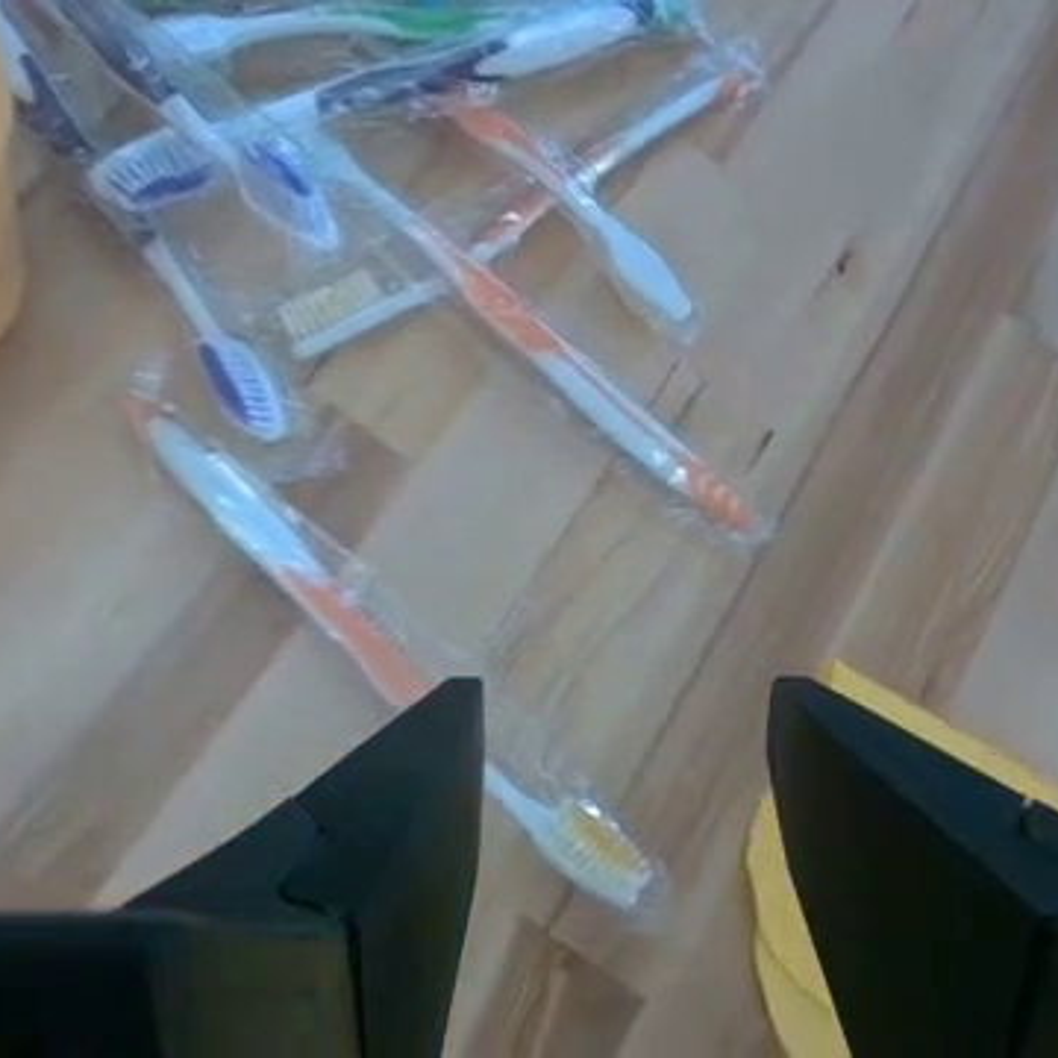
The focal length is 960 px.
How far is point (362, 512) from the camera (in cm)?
26.0
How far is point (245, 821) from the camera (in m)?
0.235
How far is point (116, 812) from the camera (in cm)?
22.8
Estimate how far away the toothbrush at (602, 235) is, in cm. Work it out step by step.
True span ~ 9.6 cm
Edge pixels: (480, 107), (695, 333)
Apparent span = sqrt((695 - 480)**2 + (333 - 107)**2) = 312 px
Depth = focal length * true span / apparent span = 960 * 9.6 / 312 = 29.5 cm
